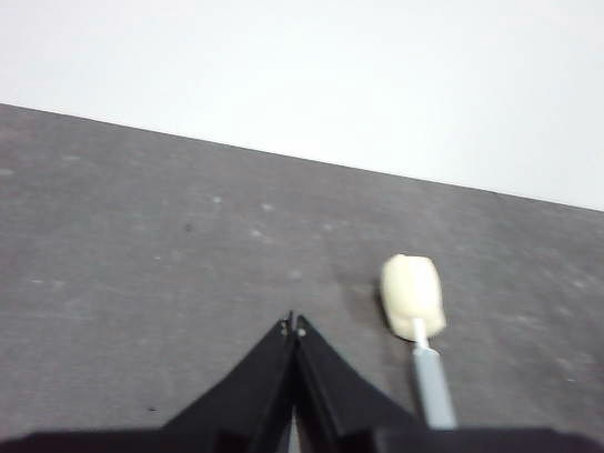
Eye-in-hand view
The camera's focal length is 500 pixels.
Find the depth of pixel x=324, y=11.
27.5 in.
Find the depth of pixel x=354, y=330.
18.2 in.
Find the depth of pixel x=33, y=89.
27.9 in.
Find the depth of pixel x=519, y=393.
17.5 in.
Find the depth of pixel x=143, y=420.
12.9 in.
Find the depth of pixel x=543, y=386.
18.1 in.
